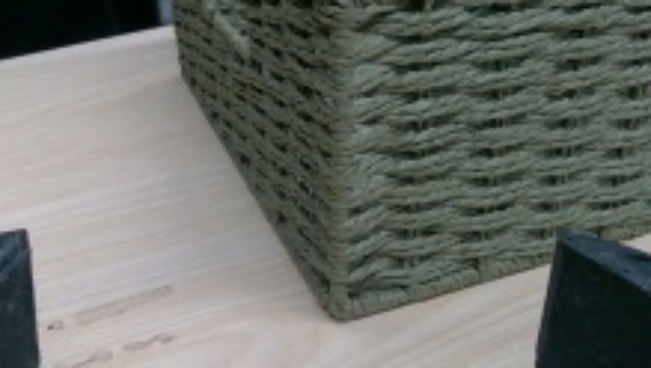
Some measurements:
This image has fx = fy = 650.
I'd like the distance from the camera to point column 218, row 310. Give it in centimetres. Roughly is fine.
Roughly 25 centimetres
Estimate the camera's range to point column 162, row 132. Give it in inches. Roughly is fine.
Roughly 14 inches
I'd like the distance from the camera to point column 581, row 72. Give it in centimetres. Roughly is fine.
Roughly 23 centimetres
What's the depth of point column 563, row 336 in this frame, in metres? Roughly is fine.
Roughly 0.10 metres
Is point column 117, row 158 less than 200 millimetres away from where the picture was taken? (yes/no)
No
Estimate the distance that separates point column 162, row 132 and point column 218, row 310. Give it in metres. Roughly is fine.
Roughly 0.15 metres
